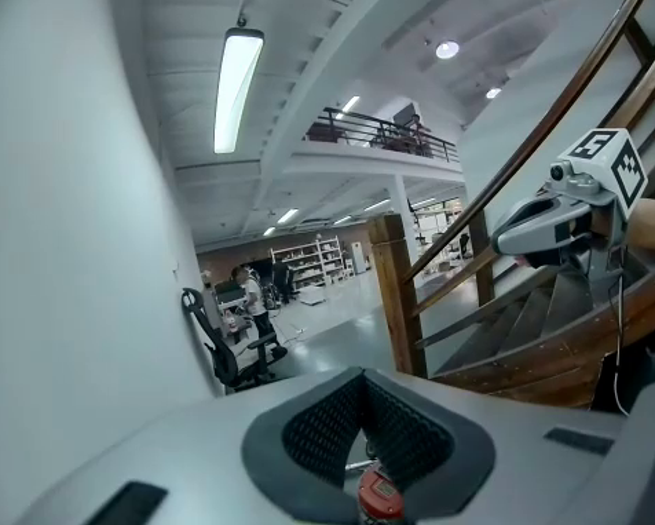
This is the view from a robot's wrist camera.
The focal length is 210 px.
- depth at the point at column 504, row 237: 0.16 m
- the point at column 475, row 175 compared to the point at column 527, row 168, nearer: the point at column 527, row 168
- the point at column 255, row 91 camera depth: 1.42 m
